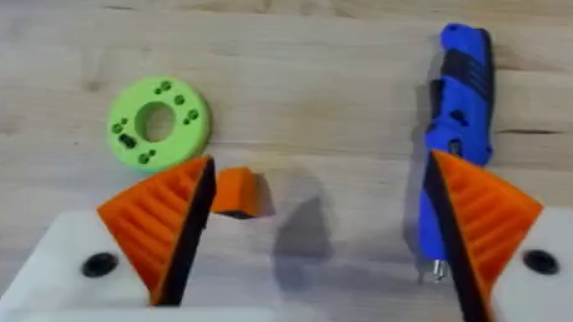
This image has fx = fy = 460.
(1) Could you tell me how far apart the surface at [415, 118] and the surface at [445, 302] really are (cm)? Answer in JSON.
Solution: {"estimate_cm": 16}
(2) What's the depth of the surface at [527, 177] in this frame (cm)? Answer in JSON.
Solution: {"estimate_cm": 39}
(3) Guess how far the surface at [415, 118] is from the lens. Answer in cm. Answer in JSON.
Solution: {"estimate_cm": 41}
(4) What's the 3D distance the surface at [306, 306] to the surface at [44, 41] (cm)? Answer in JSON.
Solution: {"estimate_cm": 36}
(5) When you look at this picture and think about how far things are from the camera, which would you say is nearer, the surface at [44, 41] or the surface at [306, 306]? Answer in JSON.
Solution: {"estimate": "surface at [306, 306]"}
